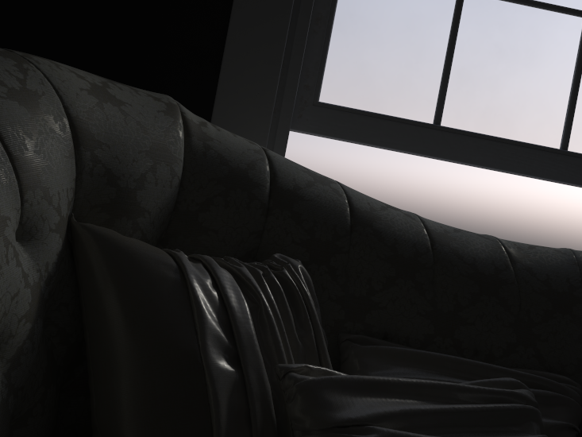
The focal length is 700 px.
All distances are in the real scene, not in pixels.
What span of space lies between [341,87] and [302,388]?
1.34 m

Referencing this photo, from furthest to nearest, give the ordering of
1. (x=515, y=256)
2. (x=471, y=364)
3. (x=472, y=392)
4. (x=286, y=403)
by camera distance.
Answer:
1. (x=515, y=256)
2. (x=471, y=364)
3. (x=472, y=392)
4. (x=286, y=403)

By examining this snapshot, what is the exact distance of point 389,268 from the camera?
1594mm

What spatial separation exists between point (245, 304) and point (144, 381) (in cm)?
23

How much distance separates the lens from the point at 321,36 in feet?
7.25

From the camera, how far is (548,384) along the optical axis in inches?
58.7

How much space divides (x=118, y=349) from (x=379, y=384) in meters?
0.43

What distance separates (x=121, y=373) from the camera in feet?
3.61

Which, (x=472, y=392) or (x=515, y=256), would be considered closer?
(x=472, y=392)

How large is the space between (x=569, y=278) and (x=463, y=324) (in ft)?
1.05

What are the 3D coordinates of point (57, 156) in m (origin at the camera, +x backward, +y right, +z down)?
(-1.16, -0.39, -0.10)

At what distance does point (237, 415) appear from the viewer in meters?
1.12

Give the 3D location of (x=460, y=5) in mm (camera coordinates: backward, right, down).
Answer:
(-2261, 545, -682)

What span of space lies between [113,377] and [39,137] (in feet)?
1.31

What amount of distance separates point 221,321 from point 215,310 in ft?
0.07

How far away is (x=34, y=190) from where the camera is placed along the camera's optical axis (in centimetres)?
107

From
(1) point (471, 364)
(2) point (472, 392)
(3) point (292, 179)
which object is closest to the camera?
(2) point (472, 392)

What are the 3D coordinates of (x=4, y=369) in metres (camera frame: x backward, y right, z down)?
(-1.00, -0.41, 0.22)

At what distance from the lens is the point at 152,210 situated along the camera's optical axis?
138 cm

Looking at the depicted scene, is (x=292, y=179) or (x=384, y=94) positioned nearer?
(x=292, y=179)

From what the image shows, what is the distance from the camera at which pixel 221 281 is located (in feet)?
4.10

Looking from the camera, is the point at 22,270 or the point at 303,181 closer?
the point at 22,270

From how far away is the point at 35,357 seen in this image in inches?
42.5
